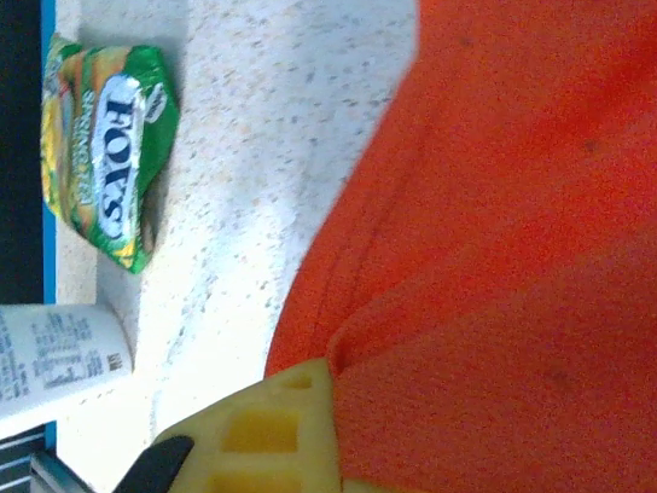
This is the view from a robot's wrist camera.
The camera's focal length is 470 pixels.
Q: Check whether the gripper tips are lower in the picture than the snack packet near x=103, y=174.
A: Yes.
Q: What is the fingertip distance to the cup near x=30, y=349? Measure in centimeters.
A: Approximately 24 cm.
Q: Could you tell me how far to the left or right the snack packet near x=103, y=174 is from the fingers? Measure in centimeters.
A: 14 cm to the left to line up with the snack packet near x=103, y=174.
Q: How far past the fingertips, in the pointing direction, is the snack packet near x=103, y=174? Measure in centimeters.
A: Approximately 19 cm.
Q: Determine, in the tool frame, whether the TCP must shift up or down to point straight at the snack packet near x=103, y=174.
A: To aim directly at the snack packet near x=103, y=174, the end effector must shift, in its own frame, down.
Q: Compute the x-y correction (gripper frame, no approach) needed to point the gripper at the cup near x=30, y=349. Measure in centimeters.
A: The sideways and vertical offset from the gripper's axis to the cup near x=30, y=349 is 17 cm to the left and 11 cm down.
